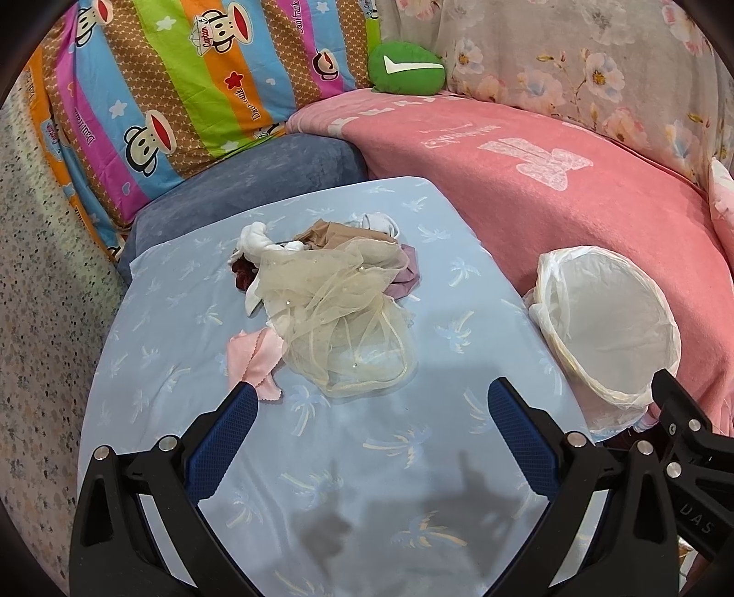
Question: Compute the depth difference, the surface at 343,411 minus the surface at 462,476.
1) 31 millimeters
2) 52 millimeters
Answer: 2

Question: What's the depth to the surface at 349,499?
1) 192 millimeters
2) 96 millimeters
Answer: 1

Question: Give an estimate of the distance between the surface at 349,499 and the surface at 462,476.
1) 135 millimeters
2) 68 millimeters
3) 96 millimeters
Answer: 3

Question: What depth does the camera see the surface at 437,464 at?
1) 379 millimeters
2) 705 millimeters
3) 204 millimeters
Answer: 3

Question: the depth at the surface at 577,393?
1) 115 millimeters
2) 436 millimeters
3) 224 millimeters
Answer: 3

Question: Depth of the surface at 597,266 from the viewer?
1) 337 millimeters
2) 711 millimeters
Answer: 1

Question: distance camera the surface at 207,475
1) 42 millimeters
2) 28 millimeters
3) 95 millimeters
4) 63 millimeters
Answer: 4

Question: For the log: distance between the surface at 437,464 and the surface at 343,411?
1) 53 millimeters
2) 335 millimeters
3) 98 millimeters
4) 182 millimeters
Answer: 3

